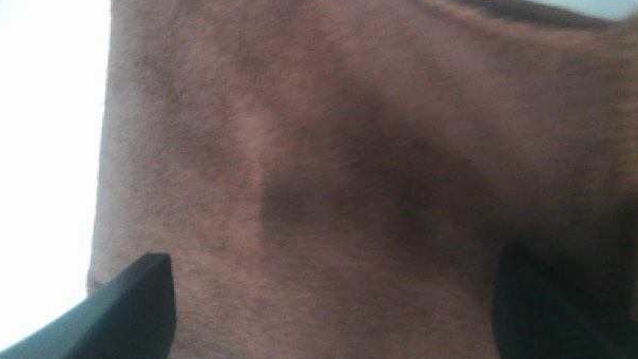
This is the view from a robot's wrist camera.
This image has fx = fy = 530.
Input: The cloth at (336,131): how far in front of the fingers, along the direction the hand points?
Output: 0.025 m
